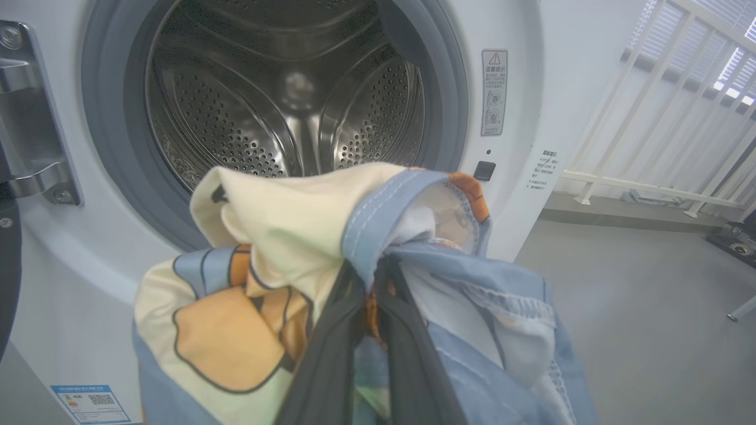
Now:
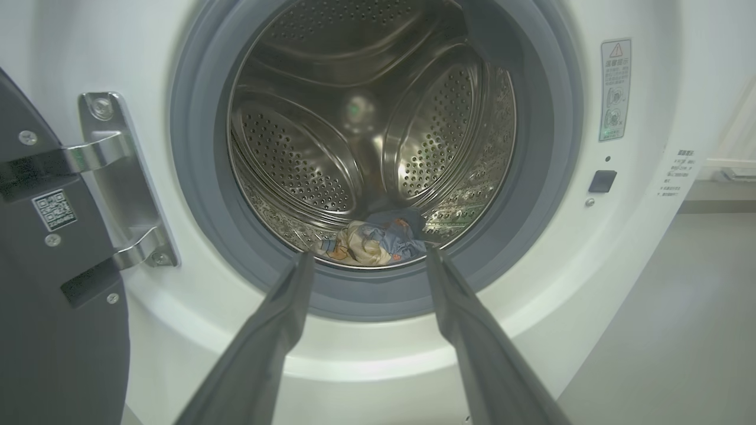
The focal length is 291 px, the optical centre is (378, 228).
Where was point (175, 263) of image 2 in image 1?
[77, 202]
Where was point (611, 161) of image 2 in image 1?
[491, 154]
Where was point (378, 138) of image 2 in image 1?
[315, 117]
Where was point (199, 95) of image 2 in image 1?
[112, 38]
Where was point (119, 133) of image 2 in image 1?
[27, 64]
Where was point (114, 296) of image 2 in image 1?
[8, 221]
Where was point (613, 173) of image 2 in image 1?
[493, 165]
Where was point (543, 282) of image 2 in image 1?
hidden
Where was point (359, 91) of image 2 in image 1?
[299, 68]
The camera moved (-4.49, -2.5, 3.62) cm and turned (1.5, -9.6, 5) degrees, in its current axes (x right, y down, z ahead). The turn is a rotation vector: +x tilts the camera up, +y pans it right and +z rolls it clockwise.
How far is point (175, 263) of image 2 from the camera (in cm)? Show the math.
Match in image 1: (77, 202)
Lens distortion: too large to triangulate
Estimated depth ≈ 24.8 cm
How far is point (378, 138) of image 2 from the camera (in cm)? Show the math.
Match in image 1: (315, 117)
Lens distortion: small
With the camera's turn undone = (315, 117) rotated by (-1.5, 9.6, -5) degrees = (356, 132)
Disparity in x = 356 - 378 = -22 px
Pixels from centre = 356 - 378 = -22 px
Depth = (focal length · move right - pixels from centre · move ahead) / disparity = (291 · (-4.49) - (-22) · 3.62) / (-22) = (-1306.59 - (-79.64)) / (-22) = -1226.95 / (-22) = 55.8 cm
